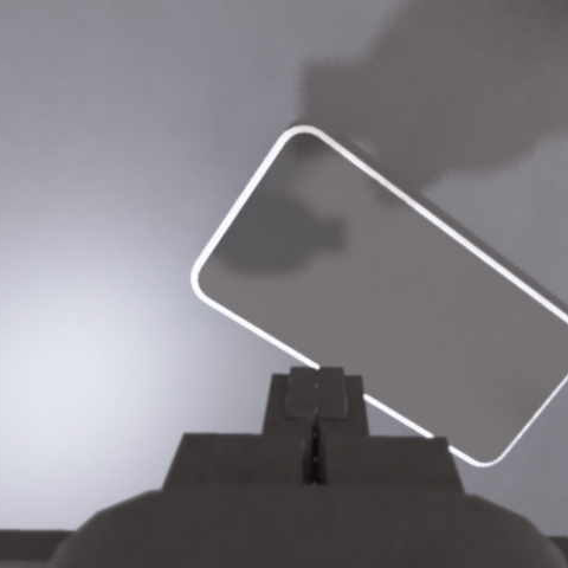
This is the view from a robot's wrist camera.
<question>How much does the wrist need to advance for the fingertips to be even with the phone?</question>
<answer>9.5 cm</answer>
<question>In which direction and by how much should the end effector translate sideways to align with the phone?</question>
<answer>Right by 2.6 cm</answer>
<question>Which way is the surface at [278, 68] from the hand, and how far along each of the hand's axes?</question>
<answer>Left by 1.4 cm, up by 7.2 cm and forward by 10.5 cm</answer>
